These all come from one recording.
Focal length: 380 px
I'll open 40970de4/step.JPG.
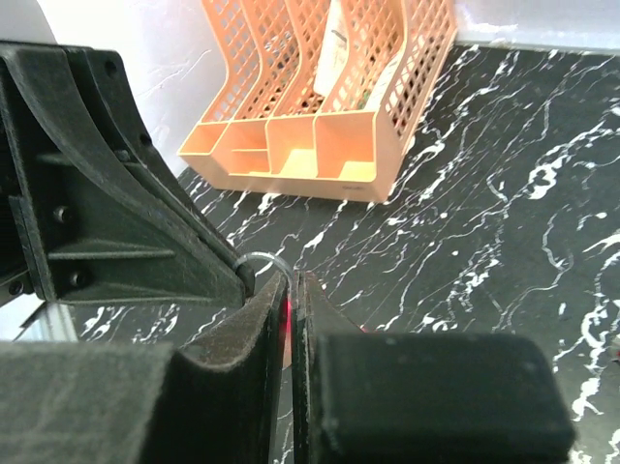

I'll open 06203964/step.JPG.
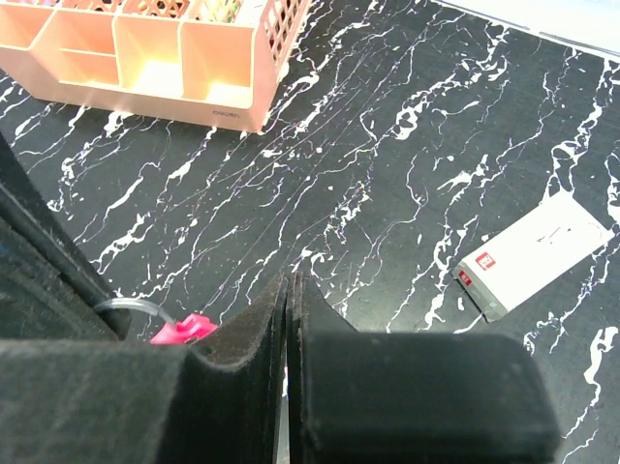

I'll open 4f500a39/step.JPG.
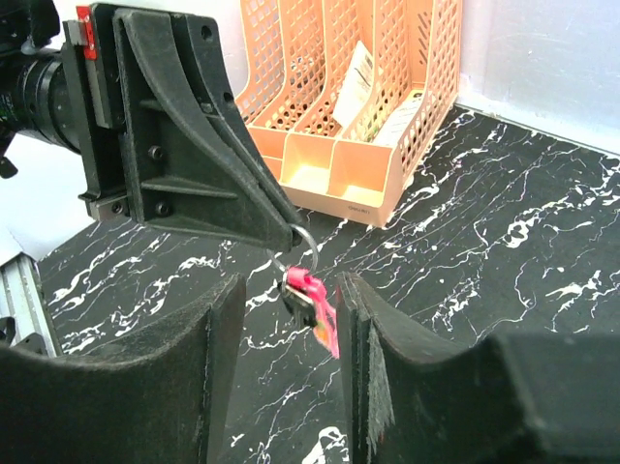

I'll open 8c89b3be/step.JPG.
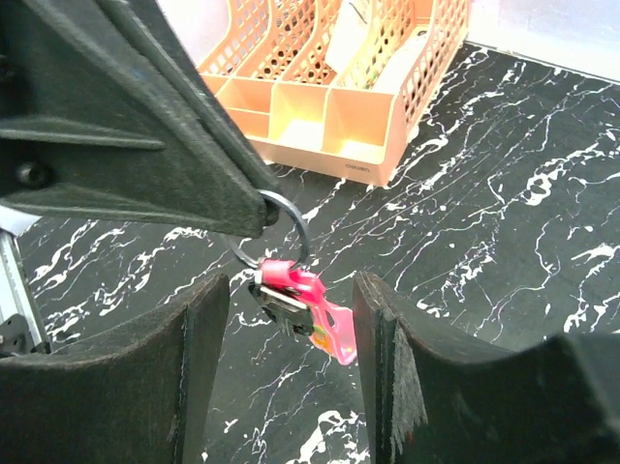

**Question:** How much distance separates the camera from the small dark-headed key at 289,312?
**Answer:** 5 inches

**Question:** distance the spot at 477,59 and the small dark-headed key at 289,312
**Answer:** 21 inches

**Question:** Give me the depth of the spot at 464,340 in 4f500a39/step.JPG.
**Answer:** 15 inches

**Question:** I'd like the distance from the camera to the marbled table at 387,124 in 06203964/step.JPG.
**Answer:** 16 inches

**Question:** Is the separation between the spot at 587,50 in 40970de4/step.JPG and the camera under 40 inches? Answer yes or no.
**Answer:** yes

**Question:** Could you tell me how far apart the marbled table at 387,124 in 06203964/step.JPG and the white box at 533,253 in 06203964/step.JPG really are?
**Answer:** 8 inches

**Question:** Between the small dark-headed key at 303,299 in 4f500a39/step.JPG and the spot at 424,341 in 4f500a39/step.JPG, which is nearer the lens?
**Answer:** the spot at 424,341 in 4f500a39/step.JPG

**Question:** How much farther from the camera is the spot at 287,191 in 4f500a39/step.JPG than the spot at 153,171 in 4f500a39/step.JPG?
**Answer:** 15 inches

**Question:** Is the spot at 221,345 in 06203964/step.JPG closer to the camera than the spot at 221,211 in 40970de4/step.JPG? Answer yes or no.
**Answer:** yes

